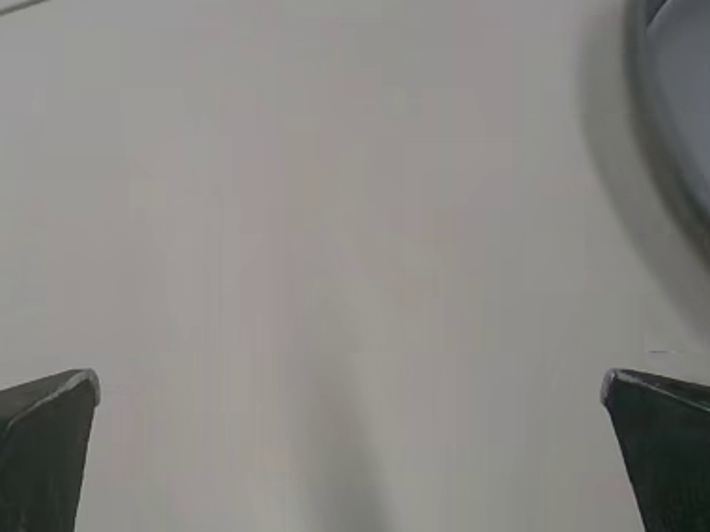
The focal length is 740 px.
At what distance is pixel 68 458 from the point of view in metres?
0.09

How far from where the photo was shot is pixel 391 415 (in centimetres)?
19.4

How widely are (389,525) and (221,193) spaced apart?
11.9 centimetres

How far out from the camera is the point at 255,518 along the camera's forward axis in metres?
0.18

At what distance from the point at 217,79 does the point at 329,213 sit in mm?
78

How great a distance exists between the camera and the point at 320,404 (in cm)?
19.9

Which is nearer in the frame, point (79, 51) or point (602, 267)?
point (602, 267)

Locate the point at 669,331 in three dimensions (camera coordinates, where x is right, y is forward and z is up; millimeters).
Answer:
(81, 196, -17)

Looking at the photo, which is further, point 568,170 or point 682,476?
point 568,170

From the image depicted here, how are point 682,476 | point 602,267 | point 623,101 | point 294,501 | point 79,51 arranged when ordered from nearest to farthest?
point 682,476 → point 294,501 → point 602,267 → point 623,101 → point 79,51

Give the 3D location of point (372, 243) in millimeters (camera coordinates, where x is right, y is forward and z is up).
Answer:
(5, 223, 6)

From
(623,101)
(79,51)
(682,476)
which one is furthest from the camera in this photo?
(79,51)

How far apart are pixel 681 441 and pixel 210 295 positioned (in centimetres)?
15.7

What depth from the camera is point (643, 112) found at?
21.4cm

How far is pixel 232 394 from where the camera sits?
0.20 meters

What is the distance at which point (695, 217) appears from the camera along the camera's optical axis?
0.659 feet

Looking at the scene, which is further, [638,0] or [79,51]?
[79,51]

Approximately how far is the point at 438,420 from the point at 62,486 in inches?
4.89

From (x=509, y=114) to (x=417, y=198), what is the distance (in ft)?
0.14

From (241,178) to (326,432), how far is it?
0.09 metres

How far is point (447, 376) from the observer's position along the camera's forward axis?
0.20m

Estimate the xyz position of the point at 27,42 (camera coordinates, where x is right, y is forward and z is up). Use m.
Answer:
(-0.135, 0.301, 0.092)

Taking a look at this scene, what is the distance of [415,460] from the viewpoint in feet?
0.61
